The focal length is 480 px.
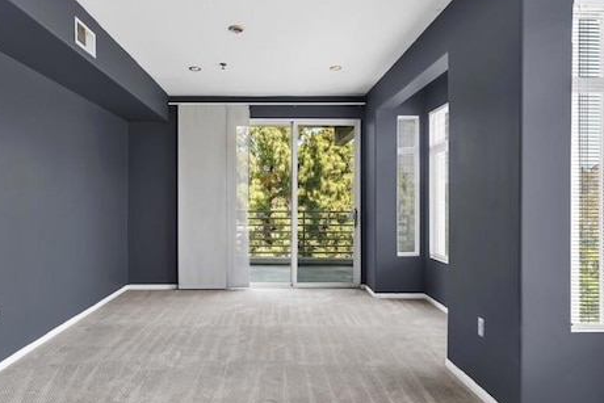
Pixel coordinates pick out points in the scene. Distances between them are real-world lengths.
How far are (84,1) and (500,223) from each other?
10.1 feet

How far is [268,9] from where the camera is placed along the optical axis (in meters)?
3.45

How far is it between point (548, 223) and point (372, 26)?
7.00 ft

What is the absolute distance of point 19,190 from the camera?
11.8 feet

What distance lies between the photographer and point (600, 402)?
2.53 meters

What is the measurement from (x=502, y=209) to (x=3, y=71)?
11.3 ft

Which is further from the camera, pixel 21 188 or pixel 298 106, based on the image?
pixel 298 106

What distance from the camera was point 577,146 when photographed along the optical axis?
8.37 feet

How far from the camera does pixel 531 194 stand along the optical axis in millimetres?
2502

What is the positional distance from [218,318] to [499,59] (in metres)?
3.50

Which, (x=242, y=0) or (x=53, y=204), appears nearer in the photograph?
(x=242, y=0)

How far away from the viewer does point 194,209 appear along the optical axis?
6341mm

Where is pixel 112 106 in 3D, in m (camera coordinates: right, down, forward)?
(-2.17, -1.08, 5.34)

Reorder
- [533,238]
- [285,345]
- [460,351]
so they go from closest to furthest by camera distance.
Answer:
[533,238], [460,351], [285,345]

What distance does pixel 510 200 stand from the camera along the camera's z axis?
261 cm

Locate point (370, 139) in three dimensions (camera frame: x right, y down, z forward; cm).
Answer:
(87, -79, 615)

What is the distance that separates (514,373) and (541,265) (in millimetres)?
586

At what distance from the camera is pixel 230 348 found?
3859mm

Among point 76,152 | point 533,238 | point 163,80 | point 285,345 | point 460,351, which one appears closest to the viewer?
point 533,238

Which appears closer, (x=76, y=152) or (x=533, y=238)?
(x=533, y=238)

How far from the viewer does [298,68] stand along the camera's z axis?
5052 mm

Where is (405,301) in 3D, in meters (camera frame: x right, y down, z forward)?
(1.21, 1.18, 5.71)

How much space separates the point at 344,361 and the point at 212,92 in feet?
13.0
